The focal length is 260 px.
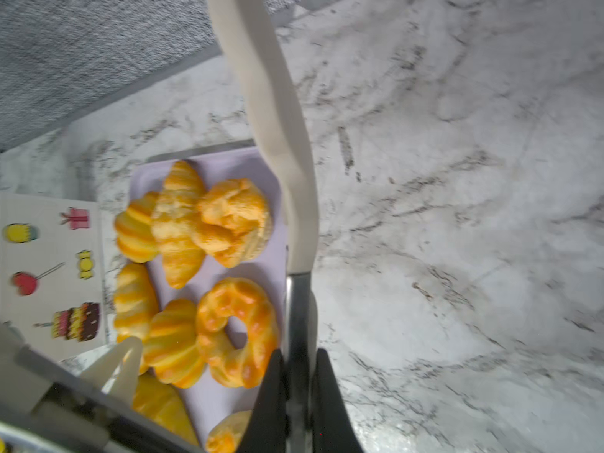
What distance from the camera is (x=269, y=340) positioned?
0.25 m

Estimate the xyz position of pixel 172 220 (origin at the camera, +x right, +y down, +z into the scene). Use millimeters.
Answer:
(-142, -7, 283)

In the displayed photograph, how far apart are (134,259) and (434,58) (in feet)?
1.30

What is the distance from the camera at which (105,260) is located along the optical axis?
41.0cm

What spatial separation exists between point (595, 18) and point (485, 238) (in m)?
0.16

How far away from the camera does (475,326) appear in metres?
0.20

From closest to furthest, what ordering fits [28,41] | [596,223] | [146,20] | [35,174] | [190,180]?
[596,223]
[190,180]
[146,20]
[28,41]
[35,174]

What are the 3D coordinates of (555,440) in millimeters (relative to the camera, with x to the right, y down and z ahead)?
(178, 140, 184)

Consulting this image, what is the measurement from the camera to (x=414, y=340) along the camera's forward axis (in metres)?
0.22

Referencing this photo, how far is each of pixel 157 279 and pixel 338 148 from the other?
0.29m

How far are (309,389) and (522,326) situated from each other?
0.652ft

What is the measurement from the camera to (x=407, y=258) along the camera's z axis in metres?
0.23

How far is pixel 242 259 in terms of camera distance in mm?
253

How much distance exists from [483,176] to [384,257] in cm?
10.0

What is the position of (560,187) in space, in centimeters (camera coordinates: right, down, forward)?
(18.8, -2.6, 18.5)

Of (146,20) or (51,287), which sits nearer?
(146,20)

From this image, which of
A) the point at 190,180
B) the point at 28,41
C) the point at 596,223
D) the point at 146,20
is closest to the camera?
the point at 596,223

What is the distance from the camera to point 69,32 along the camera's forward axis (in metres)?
0.34

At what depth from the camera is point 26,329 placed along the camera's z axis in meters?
0.33

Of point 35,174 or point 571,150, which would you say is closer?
point 571,150

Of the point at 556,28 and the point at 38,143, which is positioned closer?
the point at 556,28

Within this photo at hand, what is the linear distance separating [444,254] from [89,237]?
1.603 ft

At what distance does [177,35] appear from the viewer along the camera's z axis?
344 mm
